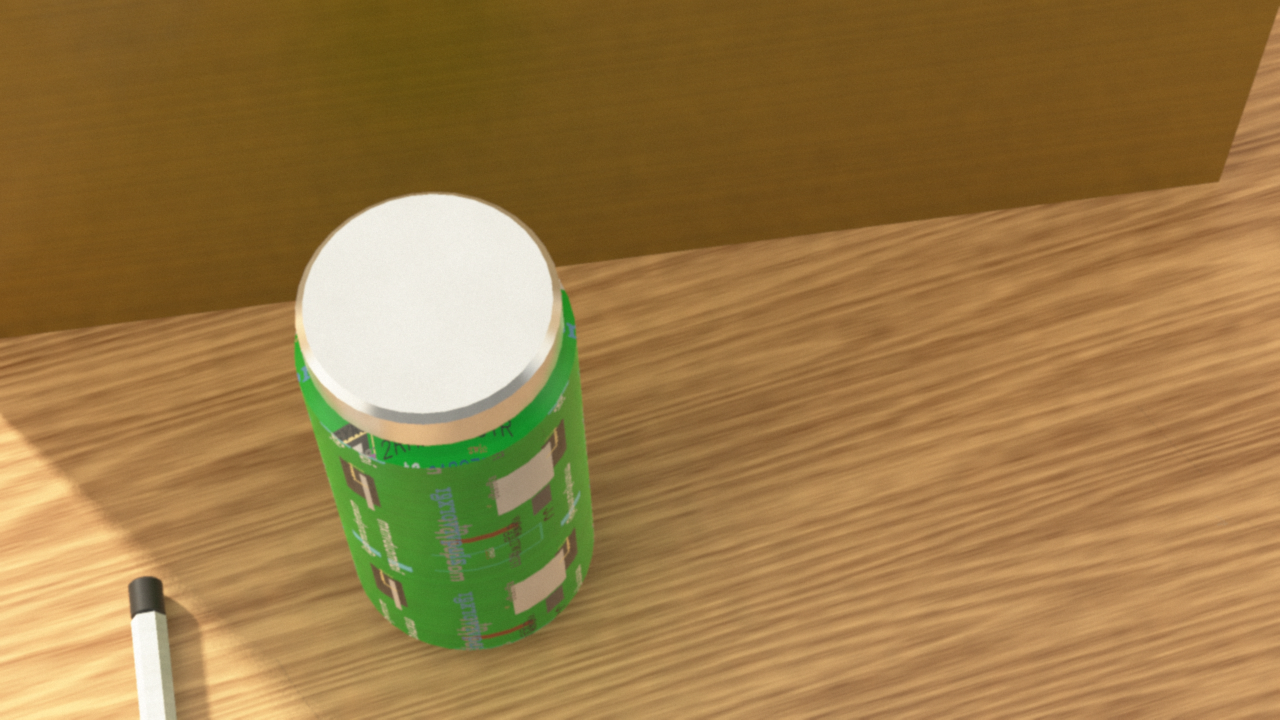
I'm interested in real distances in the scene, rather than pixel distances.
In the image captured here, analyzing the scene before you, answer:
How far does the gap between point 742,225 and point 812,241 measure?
0.024 metres

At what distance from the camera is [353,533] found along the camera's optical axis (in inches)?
26.22

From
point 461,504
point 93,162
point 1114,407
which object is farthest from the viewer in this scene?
point 1114,407

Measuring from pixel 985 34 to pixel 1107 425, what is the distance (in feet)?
0.419

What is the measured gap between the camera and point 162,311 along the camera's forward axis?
76.1 centimetres

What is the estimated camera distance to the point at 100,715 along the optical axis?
27.73 inches

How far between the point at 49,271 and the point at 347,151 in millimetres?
103

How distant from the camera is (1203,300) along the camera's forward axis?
76.0 cm

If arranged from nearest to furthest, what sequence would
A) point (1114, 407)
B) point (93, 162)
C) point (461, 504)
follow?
1. point (461, 504)
2. point (93, 162)
3. point (1114, 407)

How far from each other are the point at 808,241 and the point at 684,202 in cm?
4.8

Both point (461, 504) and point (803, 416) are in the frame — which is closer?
point (461, 504)

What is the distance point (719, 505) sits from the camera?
73.1 centimetres

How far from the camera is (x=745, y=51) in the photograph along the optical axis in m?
0.682

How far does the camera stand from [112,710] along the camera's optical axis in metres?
0.705

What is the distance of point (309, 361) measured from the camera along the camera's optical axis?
1.948 feet

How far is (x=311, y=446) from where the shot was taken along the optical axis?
743mm

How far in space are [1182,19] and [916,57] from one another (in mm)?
75

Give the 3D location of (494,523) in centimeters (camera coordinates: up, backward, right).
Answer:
(-4.1, -63.4, -3.7)

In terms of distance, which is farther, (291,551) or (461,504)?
(291,551)

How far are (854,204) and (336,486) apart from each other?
201mm

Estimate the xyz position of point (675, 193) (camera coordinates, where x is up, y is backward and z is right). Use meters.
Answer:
(0.049, -0.742, 0.011)

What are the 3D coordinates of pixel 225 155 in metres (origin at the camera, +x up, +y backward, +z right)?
(0.057, -0.692, -0.115)

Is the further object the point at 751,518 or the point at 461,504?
the point at 751,518
